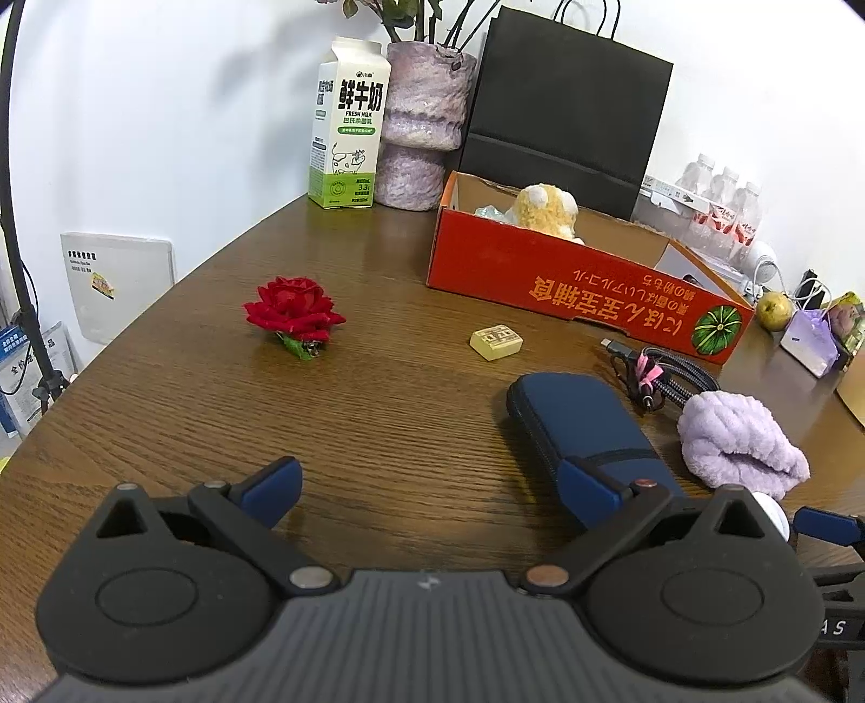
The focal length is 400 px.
Operator: Right or left: which direction should I push the navy pouch to close its gap with the photo's centre line?
A) right B) left
Robot: B
Operator: If the purple vase were nudged slightly to the right from the camera's view, would the purple vase and the navy pouch end up further apart or closer together?
A) further apart B) closer together
Robot: B
